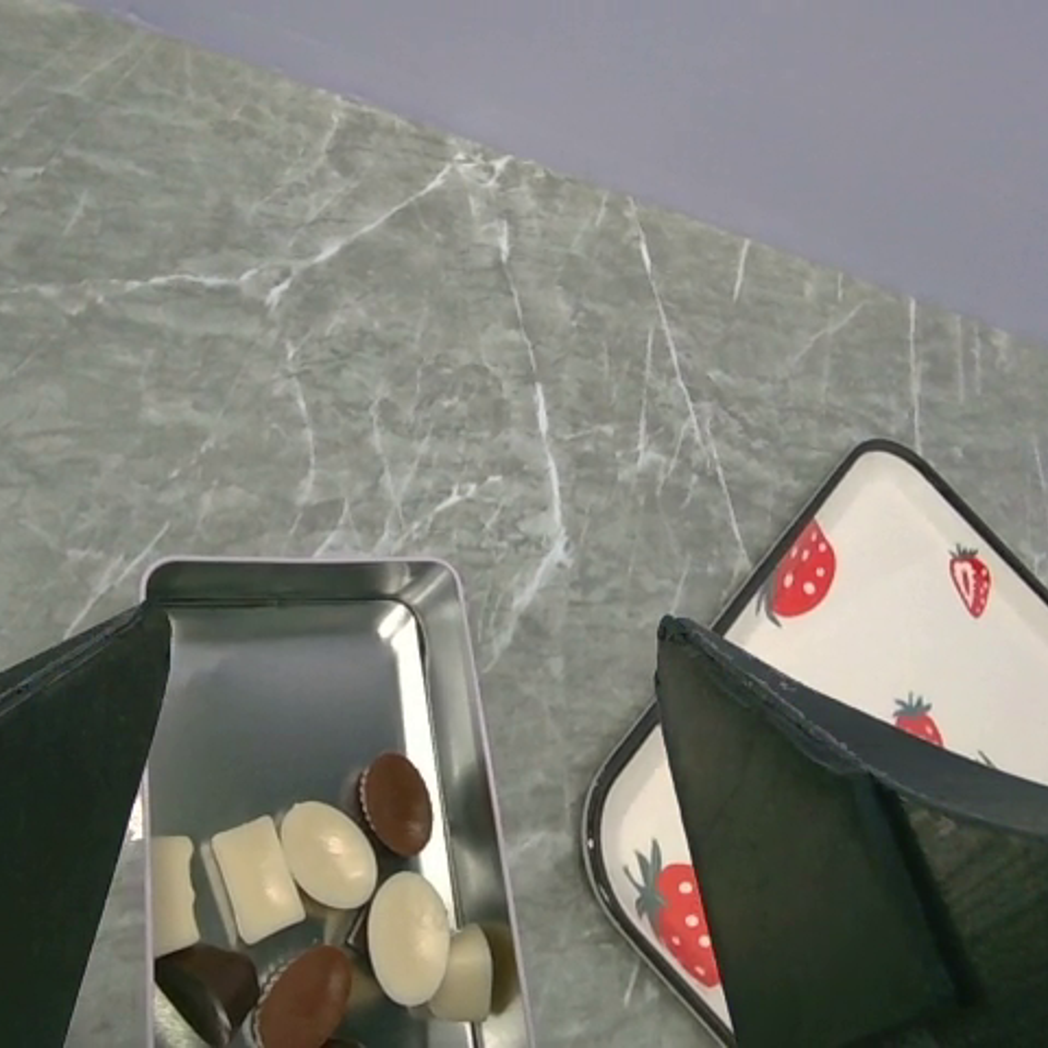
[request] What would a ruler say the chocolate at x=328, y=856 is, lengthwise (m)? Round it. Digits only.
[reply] 0.04
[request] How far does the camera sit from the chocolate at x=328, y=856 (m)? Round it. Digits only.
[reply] 0.29
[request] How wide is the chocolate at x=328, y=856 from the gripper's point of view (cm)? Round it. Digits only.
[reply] 3
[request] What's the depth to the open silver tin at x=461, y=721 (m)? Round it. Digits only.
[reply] 0.32
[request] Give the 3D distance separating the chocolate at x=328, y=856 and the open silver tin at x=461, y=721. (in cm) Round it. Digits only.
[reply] 7
